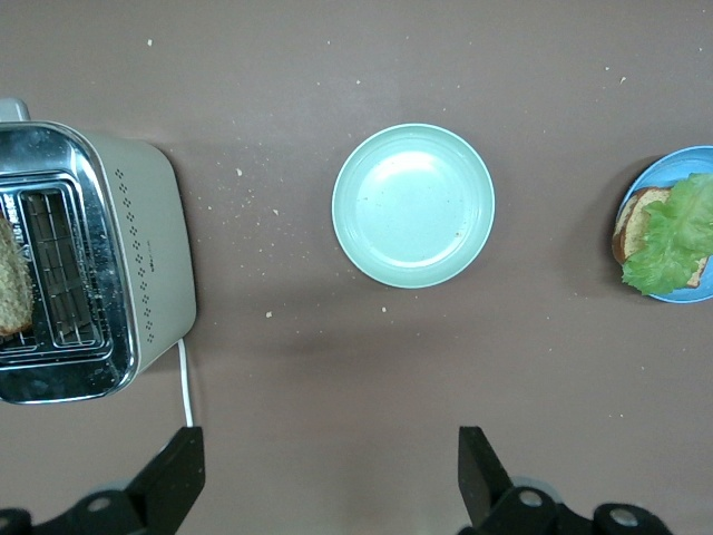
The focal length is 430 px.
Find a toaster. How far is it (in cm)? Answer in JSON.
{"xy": [134, 256], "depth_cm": 39.5}
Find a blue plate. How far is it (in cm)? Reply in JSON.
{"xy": [673, 297], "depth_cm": 55.8}
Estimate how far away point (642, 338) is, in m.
0.59
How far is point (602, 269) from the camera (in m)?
0.57
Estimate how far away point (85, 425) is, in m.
0.59
